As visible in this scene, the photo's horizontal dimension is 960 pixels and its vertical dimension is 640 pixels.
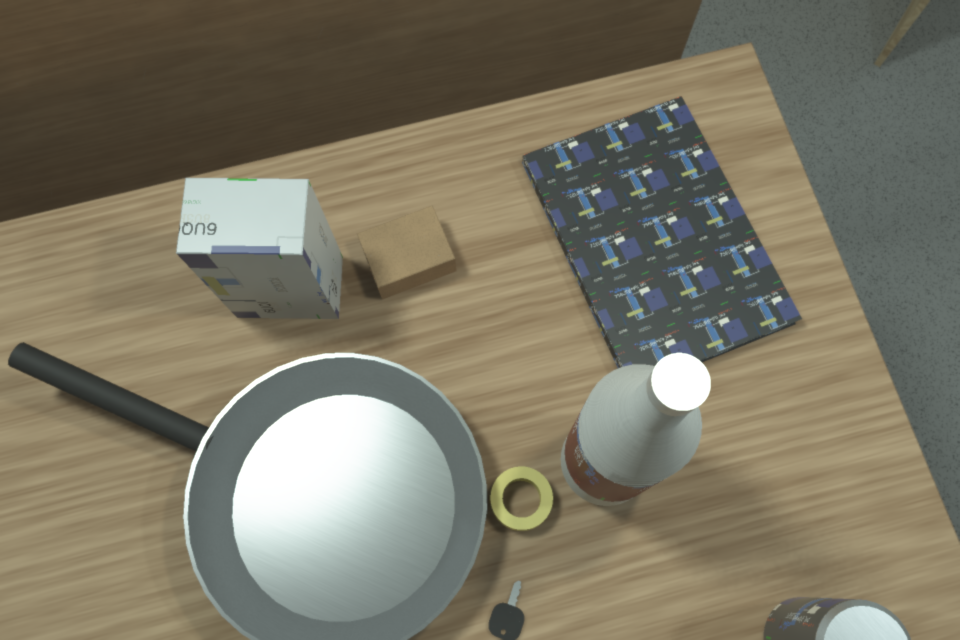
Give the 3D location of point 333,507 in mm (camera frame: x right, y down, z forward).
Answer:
(-122, 157, 721)

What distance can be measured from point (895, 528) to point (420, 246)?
46.5 cm

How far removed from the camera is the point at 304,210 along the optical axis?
0.63 metres

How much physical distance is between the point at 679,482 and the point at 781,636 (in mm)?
141

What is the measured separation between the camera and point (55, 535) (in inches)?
28.35

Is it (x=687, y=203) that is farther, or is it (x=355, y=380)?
(x=687, y=203)

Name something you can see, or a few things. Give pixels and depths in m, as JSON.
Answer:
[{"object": "bottle", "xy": [635, 429], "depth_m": 0.509}]

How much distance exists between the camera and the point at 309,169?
2.679 ft

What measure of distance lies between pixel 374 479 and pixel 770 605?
340mm

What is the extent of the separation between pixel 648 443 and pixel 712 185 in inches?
14.09

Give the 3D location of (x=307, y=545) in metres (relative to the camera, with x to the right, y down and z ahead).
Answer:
(-0.142, 0.186, 0.712)

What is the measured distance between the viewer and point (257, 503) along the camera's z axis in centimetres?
72.2

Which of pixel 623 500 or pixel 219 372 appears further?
pixel 219 372

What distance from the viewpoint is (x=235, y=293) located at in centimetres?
70.7

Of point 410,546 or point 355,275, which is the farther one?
point 355,275

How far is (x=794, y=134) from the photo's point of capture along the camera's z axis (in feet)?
6.15

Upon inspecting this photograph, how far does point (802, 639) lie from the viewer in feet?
1.98

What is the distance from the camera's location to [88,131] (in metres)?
0.90
